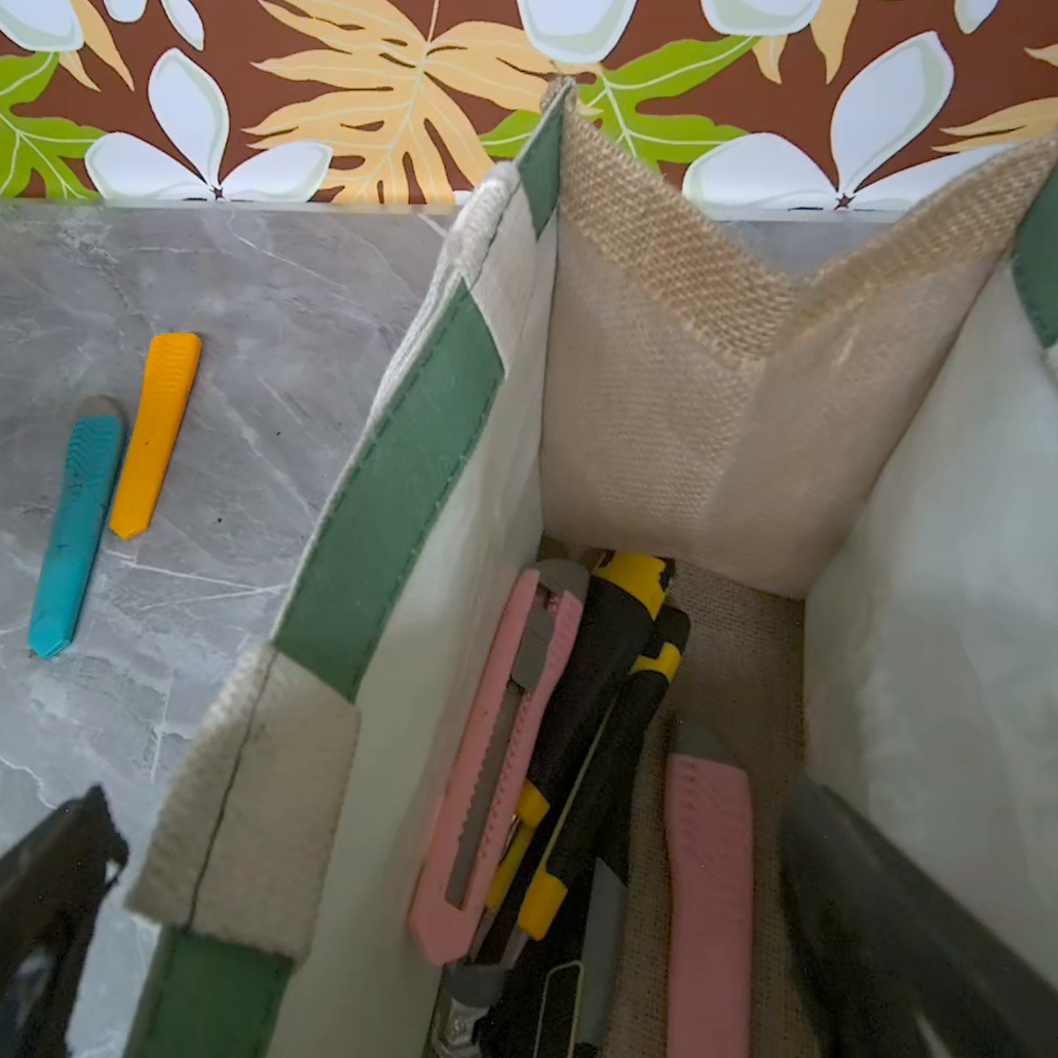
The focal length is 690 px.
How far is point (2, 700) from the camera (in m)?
0.359
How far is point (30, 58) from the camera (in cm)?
53.5
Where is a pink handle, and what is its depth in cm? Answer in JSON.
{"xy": [710, 810], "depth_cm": 28.9}
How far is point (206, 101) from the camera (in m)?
0.540
